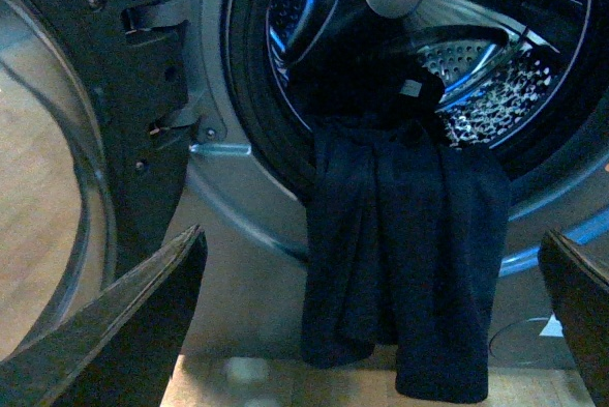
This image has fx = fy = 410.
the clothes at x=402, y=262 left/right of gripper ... right
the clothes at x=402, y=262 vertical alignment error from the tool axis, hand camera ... down 21.3cm
